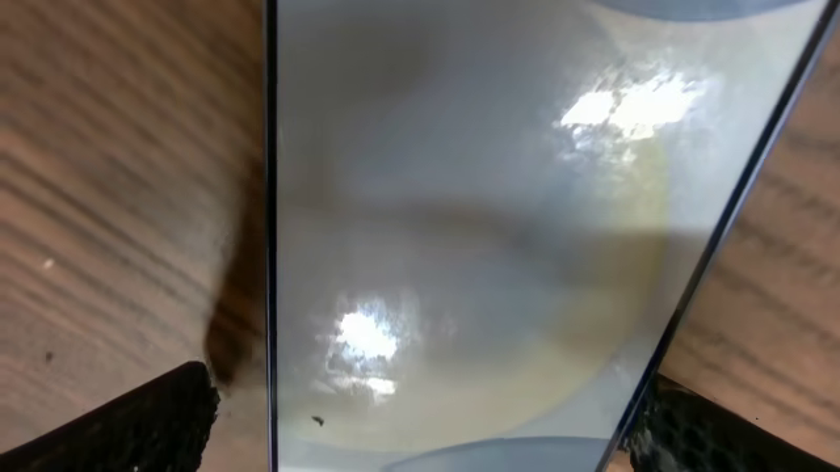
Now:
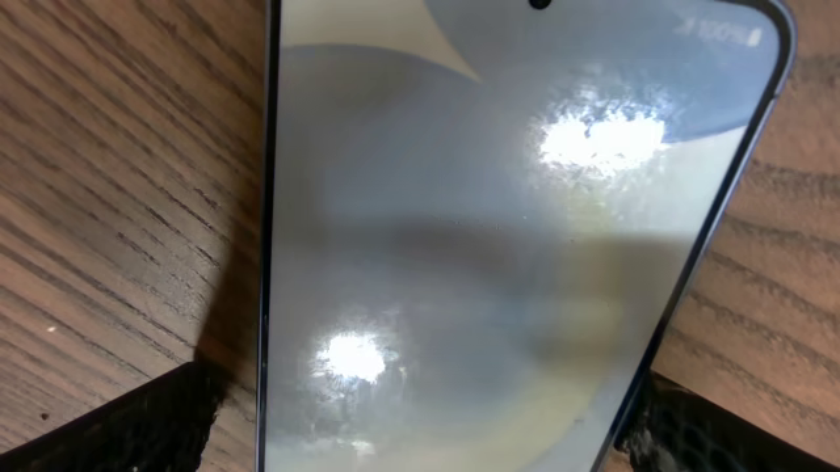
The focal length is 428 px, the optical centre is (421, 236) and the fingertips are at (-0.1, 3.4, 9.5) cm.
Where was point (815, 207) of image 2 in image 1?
out of view
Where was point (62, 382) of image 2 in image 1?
[64, 321]
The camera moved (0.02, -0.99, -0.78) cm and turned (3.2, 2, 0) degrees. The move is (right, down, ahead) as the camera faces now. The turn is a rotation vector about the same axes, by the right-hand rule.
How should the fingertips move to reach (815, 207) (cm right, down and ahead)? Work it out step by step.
In image 1: out of view, so can't triangulate
Depth by eye ≈ 8.0 cm
Right of the camera = (x - centre x) * depth / focal length = (815 - 421) * 8.0 / 428 = 7.4 cm
Down from the camera = (y - centre y) * depth / focal length = (207 - 236) * 8.0 / 428 = -0.5 cm
Offset = (right, down, depth) - fingertips = (7.4, -0.5, 8.0) - (-0.1, 3.4, 9.5) = (7.5, -3.9, -1.5) cm
If I closed now, would that point be between the fingertips? no
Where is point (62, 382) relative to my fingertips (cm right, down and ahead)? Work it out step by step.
In image 1: (64, 321)
Lens distortion: small
Corrected for the turn = (64, 321) rotated by (-3.2, -2, 0) degrees = (33, 349)
Disparity in y = 349 - 382 = -33 px
Pixels from centre = 349 - 236 = 113 px
Depth = (focal length * move down - pixels from centre * move ahead) / disparity = (428 * (-0.99) - 113 * (-0.78)) / (-33) = (-423.72 - (-88.14)) / (-33) = -335.58 / (-33) = 10.2 cm
Right of the camera = (x - centre x) * depth / focal length = (62 - 421) * 10.2 / 428 = -8.6 cm
Down from the camera = (y - centre y) * depth / focal length = (382 - 236) * 10.2 / 428 = 3.5 cm
Offset = (right, down, depth) - fingertips = (-8.6, 3.5, 10.2) - (-0.1, 3.4, 9.5) = (-8.5, 0.1, 0.7) cm
If I closed now, would that point be between the fingertips? no
